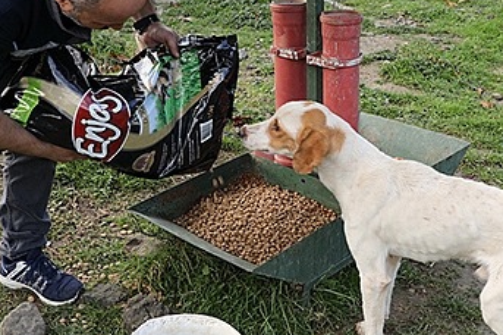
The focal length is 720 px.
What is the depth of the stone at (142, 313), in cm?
334.2
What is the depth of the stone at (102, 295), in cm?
348.0
